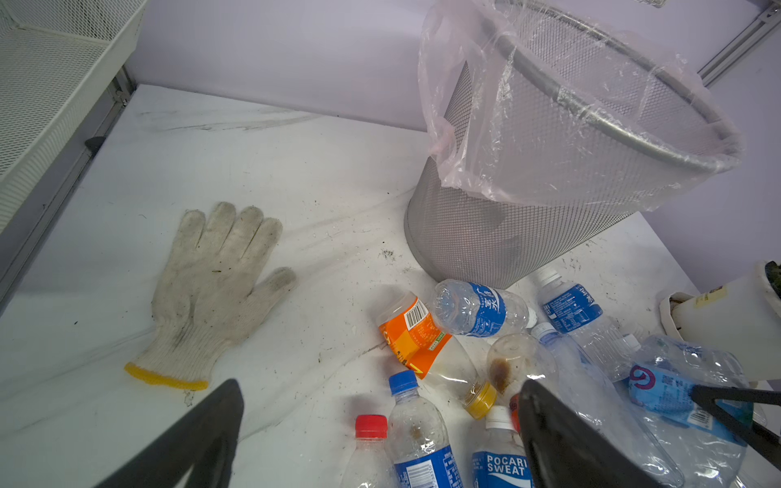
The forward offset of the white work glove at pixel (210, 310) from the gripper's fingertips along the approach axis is 18 cm.
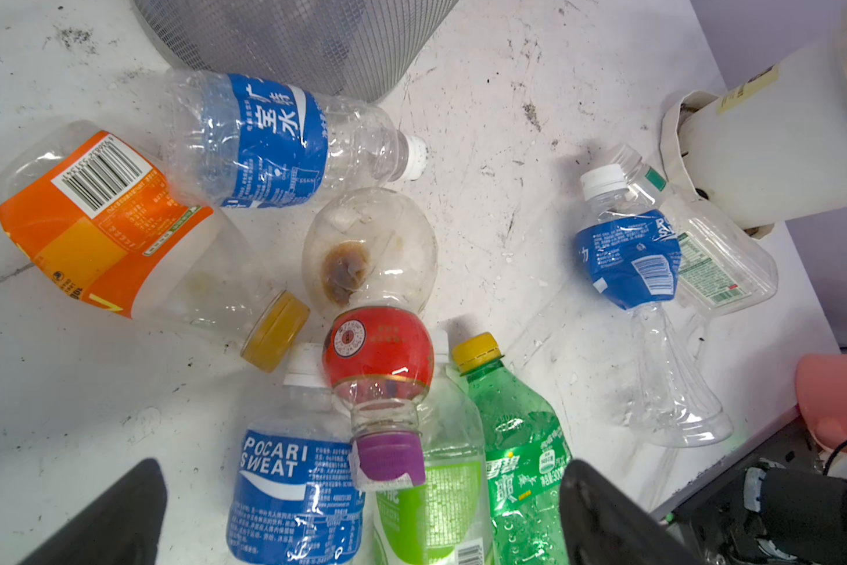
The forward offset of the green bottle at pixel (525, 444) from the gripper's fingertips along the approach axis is 10 cm.
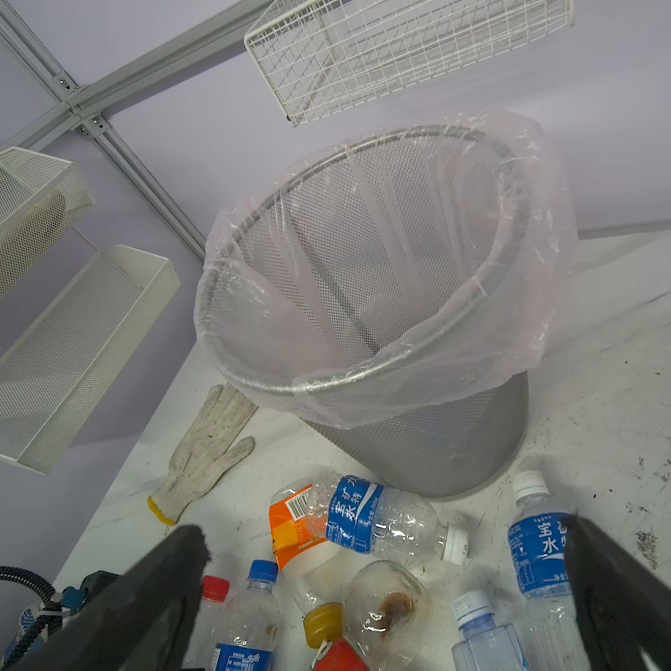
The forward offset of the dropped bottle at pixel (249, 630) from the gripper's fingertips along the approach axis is 14 cm.
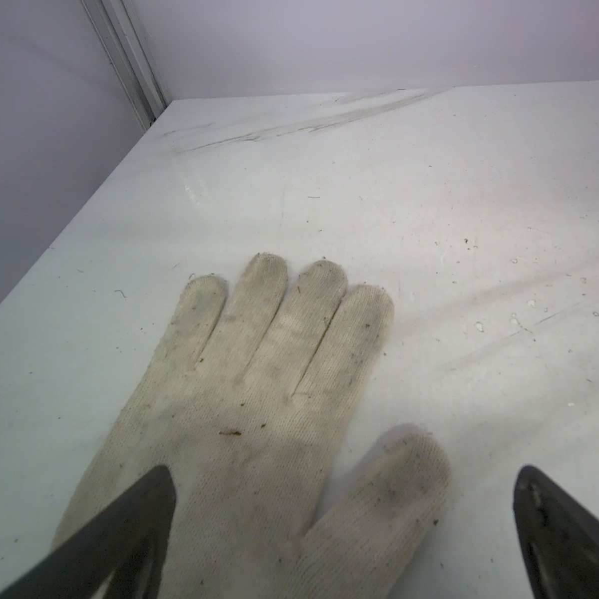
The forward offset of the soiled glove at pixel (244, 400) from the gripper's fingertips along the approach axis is 6 cm.
